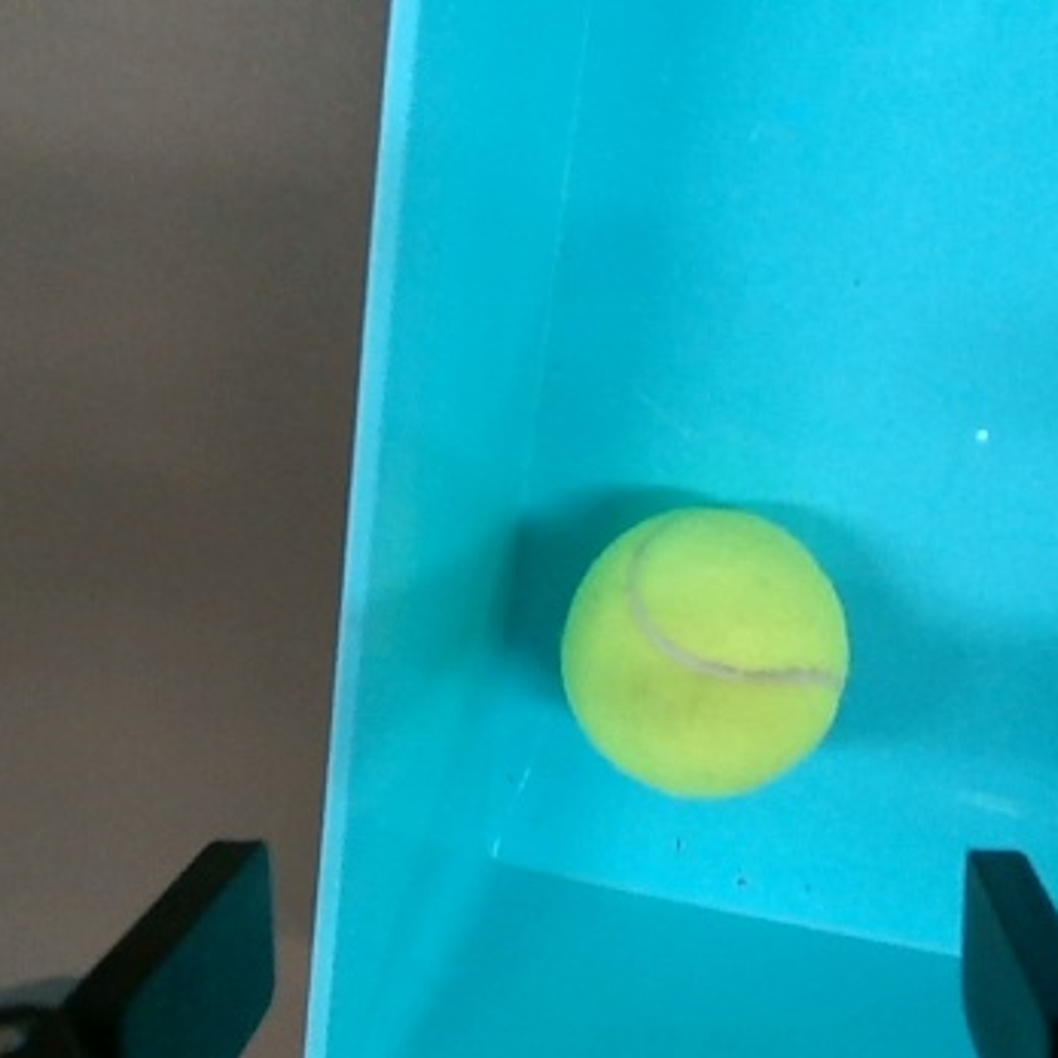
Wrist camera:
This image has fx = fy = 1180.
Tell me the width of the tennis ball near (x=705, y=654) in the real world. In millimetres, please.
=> I'd estimate 64 millimetres.
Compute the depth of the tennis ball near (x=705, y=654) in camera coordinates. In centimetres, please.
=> 24.8 centimetres, roughly.
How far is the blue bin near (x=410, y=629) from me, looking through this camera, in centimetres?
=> About 23.4 centimetres.
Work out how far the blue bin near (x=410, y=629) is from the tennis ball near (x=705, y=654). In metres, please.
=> It comes to 0.061 metres.
